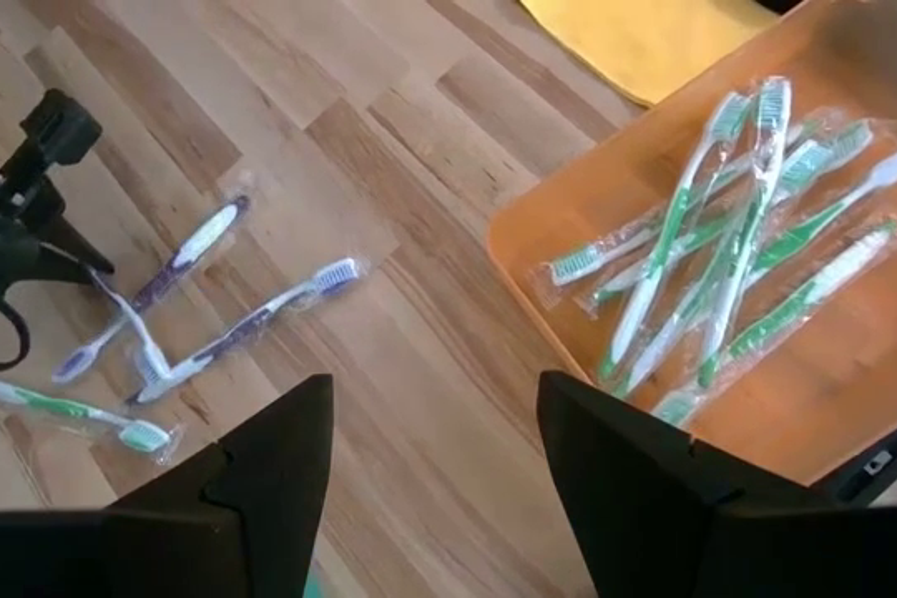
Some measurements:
Image-frame direction for moving the green-and-white toothbrush seen at (758, 338) into line with the gripper: left or right?
A: left
B: right
A: left
Determine whether the gripper lies to the right or left of the orange tray seen at (824, 397) in image coordinates.
A: right
B: left
B: left
